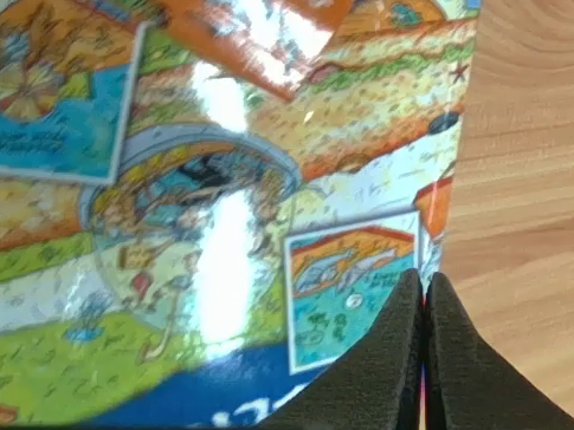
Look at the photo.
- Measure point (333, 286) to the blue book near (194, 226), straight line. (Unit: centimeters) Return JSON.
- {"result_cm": 4.1}
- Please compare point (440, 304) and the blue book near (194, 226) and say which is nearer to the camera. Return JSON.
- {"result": "point (440, 304)"}
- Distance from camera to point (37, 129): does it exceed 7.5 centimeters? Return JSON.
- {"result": true}
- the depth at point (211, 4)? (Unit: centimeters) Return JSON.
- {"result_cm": 16.1}
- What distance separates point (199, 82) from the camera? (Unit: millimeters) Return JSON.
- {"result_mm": 166}
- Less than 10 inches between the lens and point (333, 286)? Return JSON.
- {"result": true}
